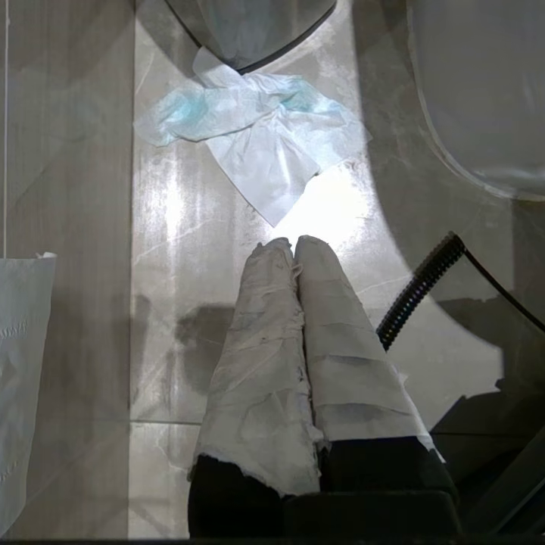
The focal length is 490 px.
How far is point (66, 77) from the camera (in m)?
0.416
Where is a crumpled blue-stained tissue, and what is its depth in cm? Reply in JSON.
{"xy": [260, 129], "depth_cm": 59.1}
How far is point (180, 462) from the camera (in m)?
0.615
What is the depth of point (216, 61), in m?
0.566
